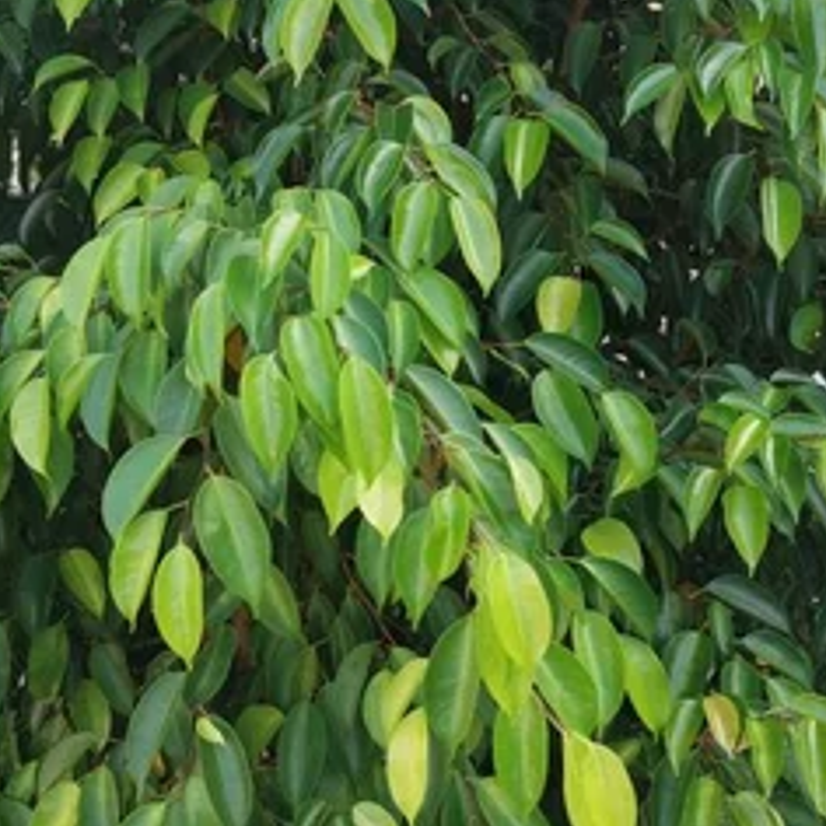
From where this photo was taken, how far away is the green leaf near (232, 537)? Roughly 1.20 m from the viewpoint.
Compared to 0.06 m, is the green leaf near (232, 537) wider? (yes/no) no
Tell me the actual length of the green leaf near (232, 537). around 0.07 m
